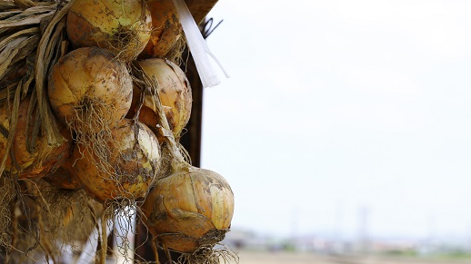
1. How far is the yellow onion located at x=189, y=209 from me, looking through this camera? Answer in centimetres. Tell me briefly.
The distance between the lens and the yellow onion located at x=189, y=209 is 87.8 centimetres.
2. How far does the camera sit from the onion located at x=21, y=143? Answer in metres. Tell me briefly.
Along the camera's viewing axis, the onion located at x=21, y=143 is 0.850 metres out.
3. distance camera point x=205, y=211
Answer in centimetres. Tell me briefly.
Measured from the camera, point x=205, y=211 is 87.9 centimetres away.
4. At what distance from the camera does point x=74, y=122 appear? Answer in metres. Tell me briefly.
The estimated depth of point x=74, y=122 from the camera is 0.851 metres.
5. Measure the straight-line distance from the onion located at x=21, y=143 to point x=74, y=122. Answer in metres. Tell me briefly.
From the onion located at x=21, y=143 to point x=74, y=122 it is 0.051 metres.
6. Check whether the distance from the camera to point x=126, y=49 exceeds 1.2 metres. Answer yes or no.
no
